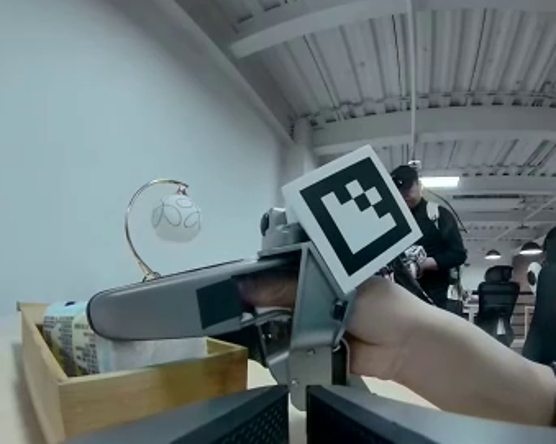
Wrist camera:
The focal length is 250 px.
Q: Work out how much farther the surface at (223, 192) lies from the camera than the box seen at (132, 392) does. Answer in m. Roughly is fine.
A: From the camera, the surface at (223, 192) is more distant than the box seen at (132, 392) by 1.9 meters.
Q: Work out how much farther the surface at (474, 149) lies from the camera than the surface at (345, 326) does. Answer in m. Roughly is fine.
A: From the camera, the surface at (474, 149) is more distant than the surface at (345, 326) by 3.0 meters.
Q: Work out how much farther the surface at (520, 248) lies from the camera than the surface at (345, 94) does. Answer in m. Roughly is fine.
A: From the camera, the surface at (520, 248) is more distant than the surface at (345, 94) by 1.0 meters.
